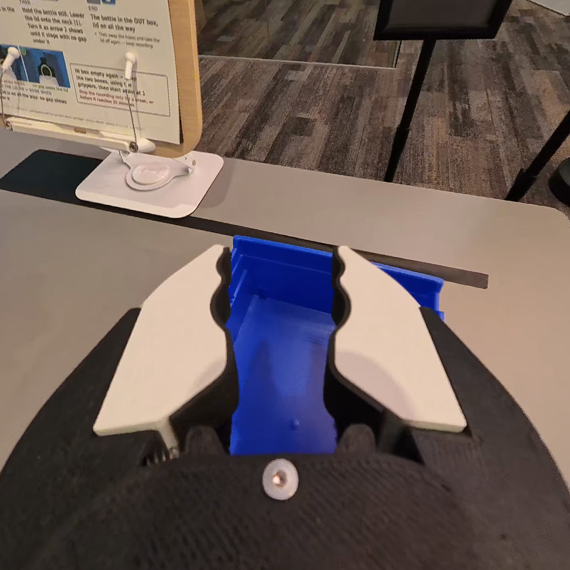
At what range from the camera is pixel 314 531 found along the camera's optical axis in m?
0.047

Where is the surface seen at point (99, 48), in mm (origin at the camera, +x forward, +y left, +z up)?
(315, 201, 259)

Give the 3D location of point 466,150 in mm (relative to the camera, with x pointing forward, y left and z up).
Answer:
(1658, -1014, 764)

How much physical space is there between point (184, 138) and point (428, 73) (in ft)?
8.508

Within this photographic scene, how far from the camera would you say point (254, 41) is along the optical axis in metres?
2.670

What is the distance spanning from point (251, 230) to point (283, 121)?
174.7cm

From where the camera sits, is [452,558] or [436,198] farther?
[436,198]

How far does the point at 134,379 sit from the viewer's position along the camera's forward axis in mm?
73

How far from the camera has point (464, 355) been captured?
7.9cm

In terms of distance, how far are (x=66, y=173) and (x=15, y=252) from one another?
0.186 metres

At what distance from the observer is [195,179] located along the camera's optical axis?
20.66 inches

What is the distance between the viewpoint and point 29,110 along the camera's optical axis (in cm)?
38.1

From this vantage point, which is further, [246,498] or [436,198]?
[436,198]

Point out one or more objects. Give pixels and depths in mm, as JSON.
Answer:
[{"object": "white stand", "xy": [150, 184], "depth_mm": 514}, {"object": "grey table", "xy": [38, 296], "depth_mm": 415}]

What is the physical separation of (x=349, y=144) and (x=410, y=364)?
1.908 metres

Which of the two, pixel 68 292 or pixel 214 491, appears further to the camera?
pixel 68 292

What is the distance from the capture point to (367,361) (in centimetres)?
7.7

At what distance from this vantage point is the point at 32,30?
324 mm
